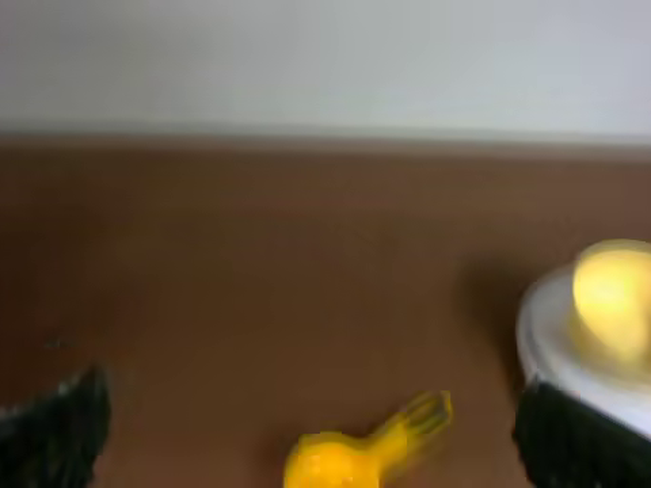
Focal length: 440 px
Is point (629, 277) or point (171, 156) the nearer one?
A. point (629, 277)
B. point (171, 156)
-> A
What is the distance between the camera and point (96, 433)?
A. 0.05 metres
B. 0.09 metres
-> B
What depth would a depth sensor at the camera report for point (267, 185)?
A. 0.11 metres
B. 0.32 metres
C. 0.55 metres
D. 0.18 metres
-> C
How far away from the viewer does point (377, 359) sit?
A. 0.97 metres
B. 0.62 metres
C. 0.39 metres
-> C
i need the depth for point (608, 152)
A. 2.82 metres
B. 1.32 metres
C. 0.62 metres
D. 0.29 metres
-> C
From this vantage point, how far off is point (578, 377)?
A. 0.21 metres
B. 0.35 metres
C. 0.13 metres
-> B
